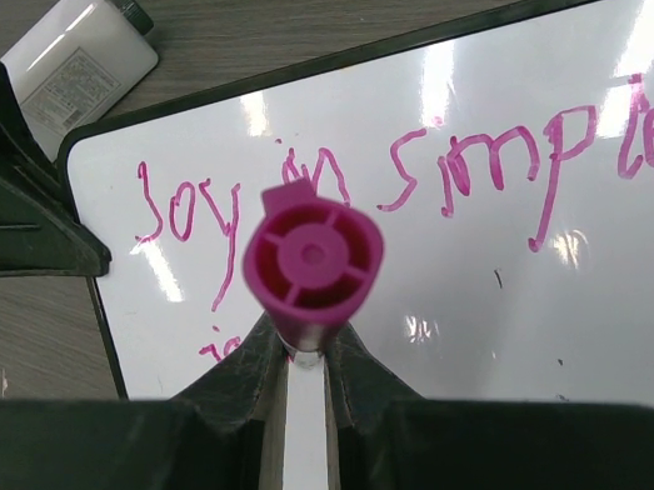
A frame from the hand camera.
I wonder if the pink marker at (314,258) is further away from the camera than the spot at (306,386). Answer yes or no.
no
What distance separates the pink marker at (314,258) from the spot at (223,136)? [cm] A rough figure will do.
14 cm
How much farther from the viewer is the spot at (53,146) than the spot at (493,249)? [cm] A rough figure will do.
26 cm
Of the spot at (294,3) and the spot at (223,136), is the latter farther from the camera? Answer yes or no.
no
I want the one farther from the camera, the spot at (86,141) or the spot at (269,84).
the spot at (86,141)
